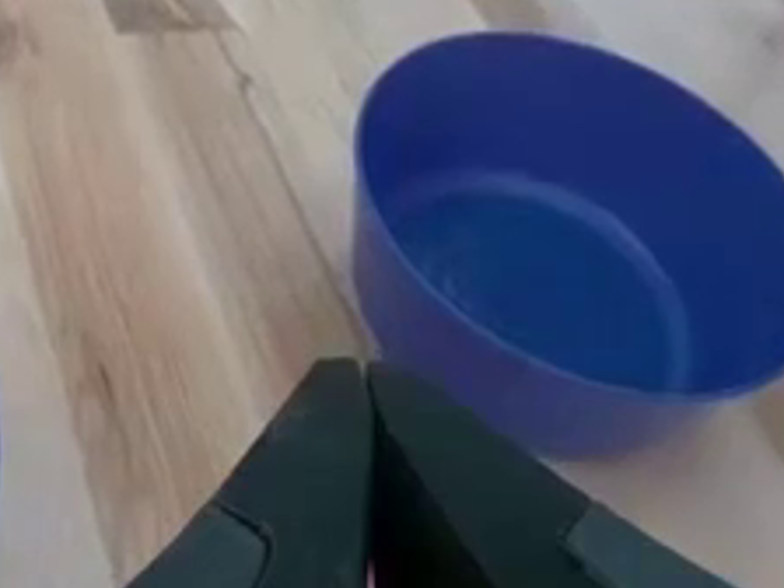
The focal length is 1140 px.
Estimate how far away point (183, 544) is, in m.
0.070
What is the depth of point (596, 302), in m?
0.305
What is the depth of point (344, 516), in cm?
7.3
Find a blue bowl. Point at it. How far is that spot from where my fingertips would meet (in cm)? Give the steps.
Where the fingertips would meet: pixel (366, 393), depth ~ 10.9 cm
Blue bowl: pixel (586, 260), depth ~ 31.5 cm
Forward = object depth - fingertip depth = 31.5 - 10.9 = 20.6 cm
Right of the fingertips ~ 8.1 cm
Down from the fingertips ~ -0.2 cm
Straight-line distance = sqrt(forward**2 + right**2 + down**2) = sqrt(20.6**2 + 8.1**2 + (-0.2)**2) = 22.1 cm
